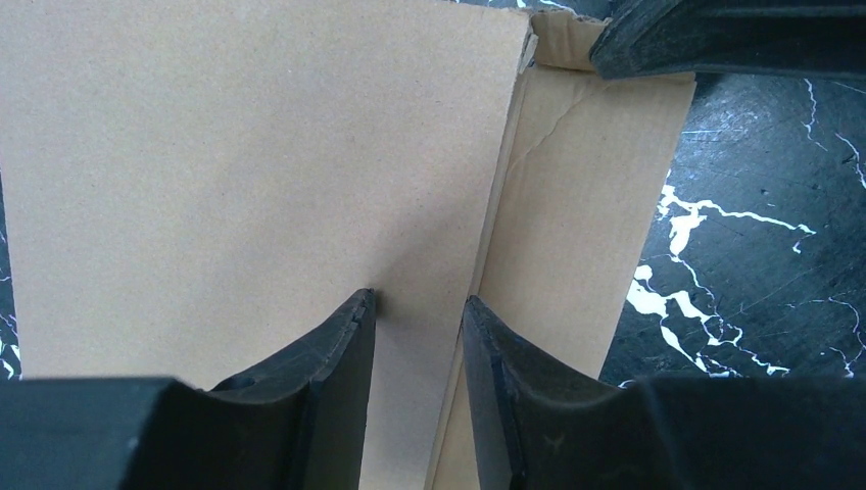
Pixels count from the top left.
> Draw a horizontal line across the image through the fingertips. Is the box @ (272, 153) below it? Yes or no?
No.
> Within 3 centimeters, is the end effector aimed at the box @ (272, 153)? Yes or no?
No.
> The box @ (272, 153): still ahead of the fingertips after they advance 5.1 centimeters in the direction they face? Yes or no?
No.
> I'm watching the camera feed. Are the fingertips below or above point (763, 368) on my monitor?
Above.
